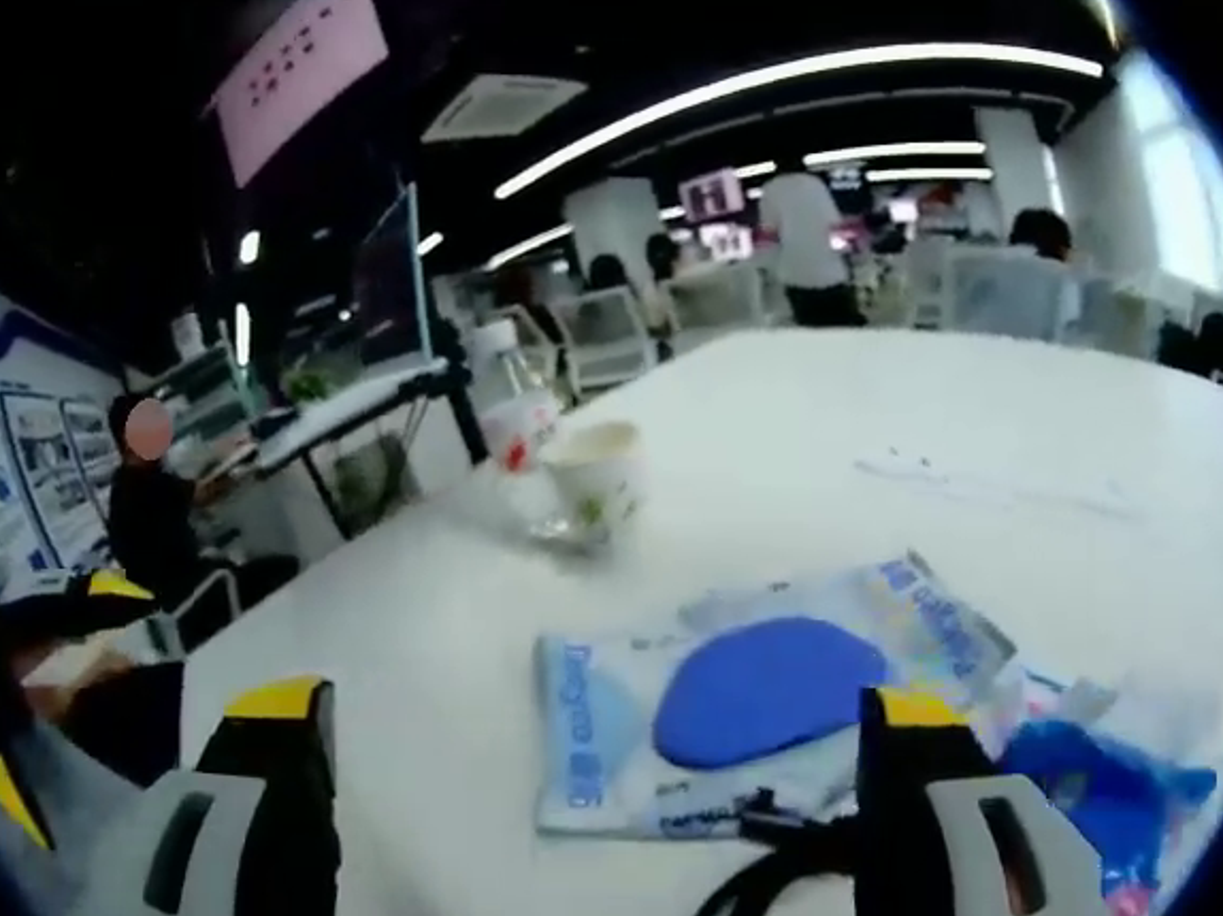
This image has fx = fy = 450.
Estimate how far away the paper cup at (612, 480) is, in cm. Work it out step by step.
True span ≈ 5.7 cm
Edge pixels: (559, 490), (642, 475)
Span in pixels = √((642 − 559)² + (490 − 475)²) = 84 px
Depth = focal length × true span ÷ span in pixels = 450 × 5.7 ÷ 84 = 30.5 cm
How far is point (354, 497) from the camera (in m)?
1.694
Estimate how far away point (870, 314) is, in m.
2.563
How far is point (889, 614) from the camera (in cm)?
18.4
